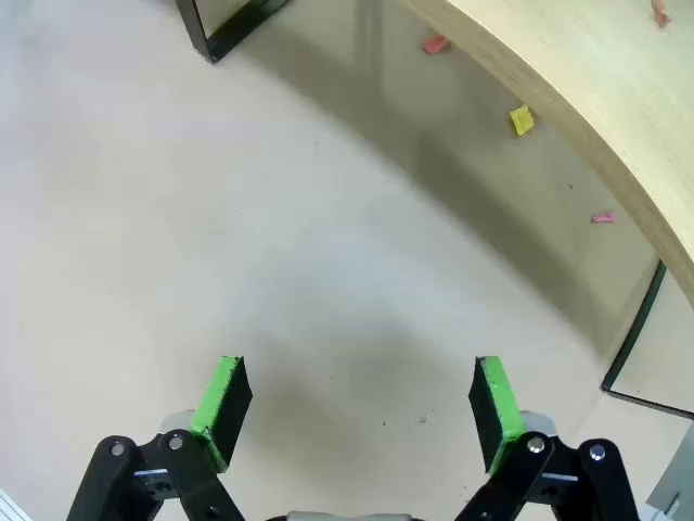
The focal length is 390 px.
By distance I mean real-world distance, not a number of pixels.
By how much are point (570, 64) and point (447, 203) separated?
0.162 m

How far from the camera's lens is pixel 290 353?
0.779ft

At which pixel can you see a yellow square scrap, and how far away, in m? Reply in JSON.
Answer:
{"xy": [523, 118], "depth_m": 0.265}

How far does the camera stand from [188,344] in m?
0.231

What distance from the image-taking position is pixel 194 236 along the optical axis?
23.5 cm

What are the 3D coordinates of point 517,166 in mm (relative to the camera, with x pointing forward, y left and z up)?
(263, -125, 74)

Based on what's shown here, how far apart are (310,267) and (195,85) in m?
0.152

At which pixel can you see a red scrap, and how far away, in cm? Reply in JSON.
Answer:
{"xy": [435, 45], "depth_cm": 26.1}

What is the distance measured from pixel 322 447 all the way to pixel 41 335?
0.704ft

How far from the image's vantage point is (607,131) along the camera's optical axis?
0.094 m

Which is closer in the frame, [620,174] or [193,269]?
[620,174]

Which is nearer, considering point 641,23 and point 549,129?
point 641,23

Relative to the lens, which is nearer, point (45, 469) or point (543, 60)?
point (543, 60)

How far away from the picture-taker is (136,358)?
22.6 centimetres

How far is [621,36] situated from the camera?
97 mm

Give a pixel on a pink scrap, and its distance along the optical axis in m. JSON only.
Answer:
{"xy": [603, 217], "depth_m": 0.271}

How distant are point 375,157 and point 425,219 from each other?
52mm

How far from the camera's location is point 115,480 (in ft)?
0.240

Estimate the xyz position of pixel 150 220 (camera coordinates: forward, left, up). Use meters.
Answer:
(0.232, 0.128, 0.030)

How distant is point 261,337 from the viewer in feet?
0.775
